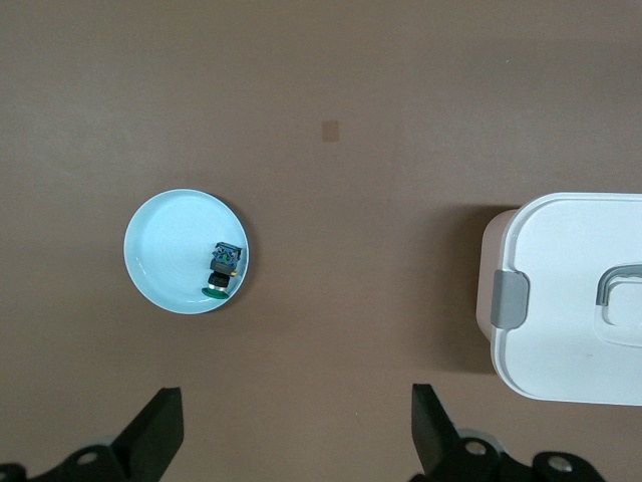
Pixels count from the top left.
sensor-to-plate at (165, 241) distance ... 58.4 cm
point (33, 179) ↔ the plate at (165, 241) distance ... 21.9 cm
depth of point (614, 291) ... 42.8 cm
point (155, 269) camera depth ... 59.0 cm
depth of point (33, 179) ... 58.1 cm
distance camera to the switch at (223, 269) ... 55.6 cm
